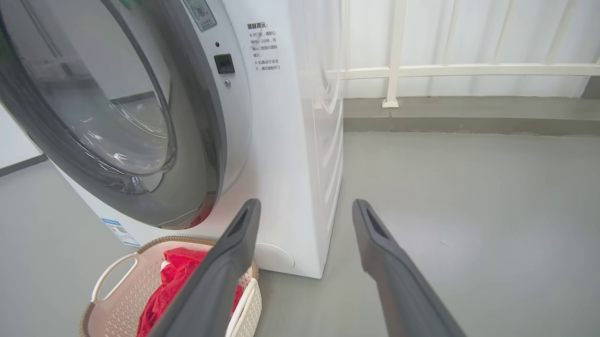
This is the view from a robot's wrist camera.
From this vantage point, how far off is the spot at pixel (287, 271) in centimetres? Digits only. 53.1
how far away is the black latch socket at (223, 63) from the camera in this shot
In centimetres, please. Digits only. 30.8
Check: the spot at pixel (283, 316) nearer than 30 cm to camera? no
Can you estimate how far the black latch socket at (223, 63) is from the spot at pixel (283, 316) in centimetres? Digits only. 50.1
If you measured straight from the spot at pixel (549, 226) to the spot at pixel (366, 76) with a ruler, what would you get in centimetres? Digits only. 93.6
